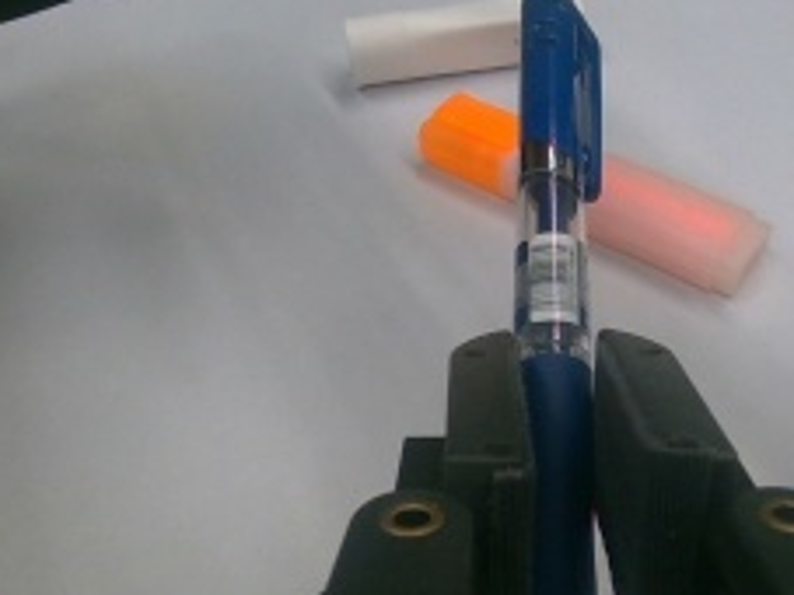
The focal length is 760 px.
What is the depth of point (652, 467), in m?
0.07
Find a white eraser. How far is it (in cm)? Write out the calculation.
Location: (438, 40)
Edges: (429, 7), (439, 76)
Span in pixels = √((439 − 429)² + (76 − 7)²) = 70 px
Real span ≈ 2.5 cm
Distance = focal length × real span ÷ span in pixels = 760 × 2.5 ÷ 70 = 27.1 cm
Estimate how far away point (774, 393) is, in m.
0.19
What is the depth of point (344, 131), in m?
0.28
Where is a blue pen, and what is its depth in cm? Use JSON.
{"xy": [554, 190], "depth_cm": 10.8}
